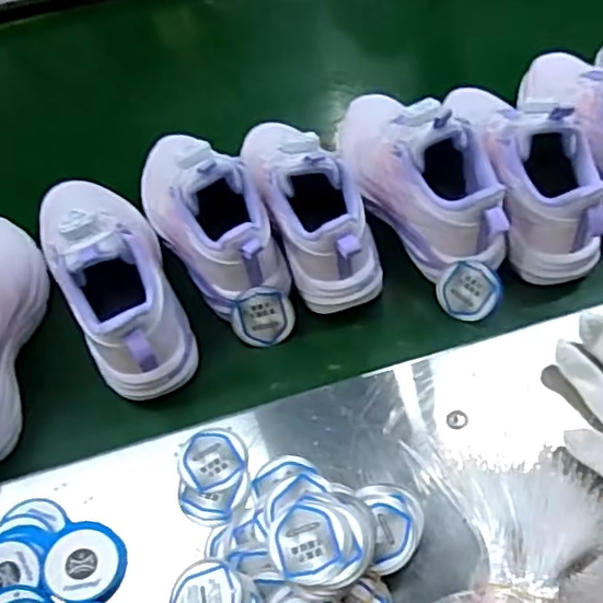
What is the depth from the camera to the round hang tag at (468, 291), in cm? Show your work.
Edges: (435, 290), (502, 290)
Real span across the view ≈ 5.4 cm
Span in the image = 502 − 435 = 67 px
Focal length ≈ 690 px
Distance = focal length × real span ÷ span in the image = 690 × 5.4 ÷ 67 = 55.6 cm
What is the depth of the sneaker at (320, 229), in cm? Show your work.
Edges: (270, 121), (352, 309)
Real span across the view ≈ 16.4 cm
Span in the image = √((352 − 270)² + (309 − 121)²) = 205 px
Distance = focal length × real span ÷ span in the image = 690 × 16.4 ÷ 205 = 55.2 cm
